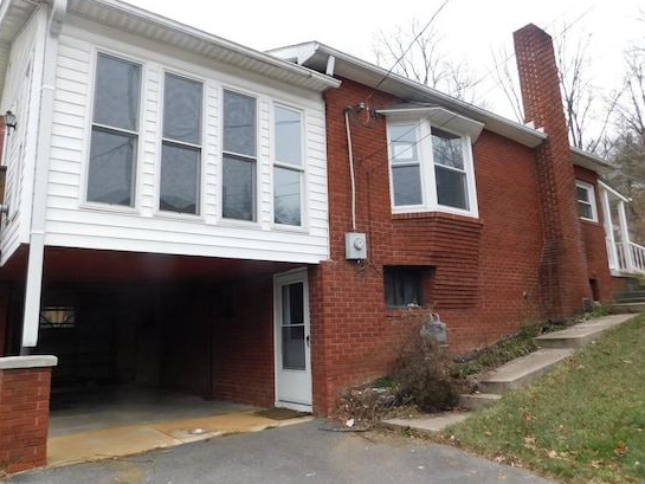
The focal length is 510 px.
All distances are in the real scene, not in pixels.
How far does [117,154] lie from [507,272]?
25.2 feet

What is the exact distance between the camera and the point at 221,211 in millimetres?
6898

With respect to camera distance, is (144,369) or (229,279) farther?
(144,369)

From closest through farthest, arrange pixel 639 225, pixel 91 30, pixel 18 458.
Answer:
pixel 18 458, pixel 91 30, pixel 639 225

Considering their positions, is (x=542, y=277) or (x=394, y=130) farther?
(x=542, y=277)

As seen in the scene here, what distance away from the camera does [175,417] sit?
328 inches

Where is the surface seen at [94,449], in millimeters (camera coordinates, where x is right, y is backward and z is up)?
(-2706, -6225, -2455)

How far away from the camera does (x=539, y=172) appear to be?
467 inches

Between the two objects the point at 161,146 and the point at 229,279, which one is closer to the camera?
the point at 161,146

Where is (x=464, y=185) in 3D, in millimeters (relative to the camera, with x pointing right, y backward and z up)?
(2673, -9567, 1070)

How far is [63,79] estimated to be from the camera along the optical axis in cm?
597

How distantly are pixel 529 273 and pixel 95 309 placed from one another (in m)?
11.0

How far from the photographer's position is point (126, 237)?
6.07 m

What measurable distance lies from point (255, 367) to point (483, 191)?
5650mm

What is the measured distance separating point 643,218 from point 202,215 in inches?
843

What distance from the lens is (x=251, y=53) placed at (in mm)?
7215

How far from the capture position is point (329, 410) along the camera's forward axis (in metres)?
7.42

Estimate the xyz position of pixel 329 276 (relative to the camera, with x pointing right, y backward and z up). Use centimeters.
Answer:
(11, -779, -52)

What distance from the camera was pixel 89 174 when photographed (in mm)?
5961

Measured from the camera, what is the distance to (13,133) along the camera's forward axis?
297 inches

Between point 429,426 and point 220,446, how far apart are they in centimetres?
248

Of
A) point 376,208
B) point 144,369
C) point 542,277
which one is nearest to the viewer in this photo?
point 376,208

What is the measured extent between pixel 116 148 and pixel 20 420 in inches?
123
